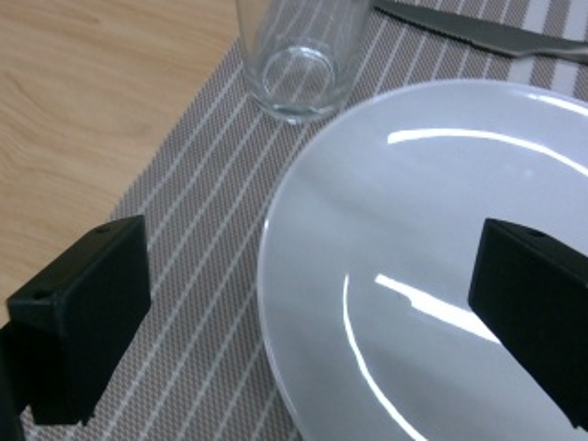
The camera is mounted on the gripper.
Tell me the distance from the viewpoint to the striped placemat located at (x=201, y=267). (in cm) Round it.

17 cm

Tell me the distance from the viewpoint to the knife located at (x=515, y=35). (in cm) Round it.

23 cm

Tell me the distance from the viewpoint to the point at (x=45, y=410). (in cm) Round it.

6 cm

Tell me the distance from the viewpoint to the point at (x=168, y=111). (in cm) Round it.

21 cm

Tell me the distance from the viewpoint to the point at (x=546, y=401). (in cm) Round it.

15 cm

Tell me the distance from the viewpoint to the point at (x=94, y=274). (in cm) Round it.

7 cm

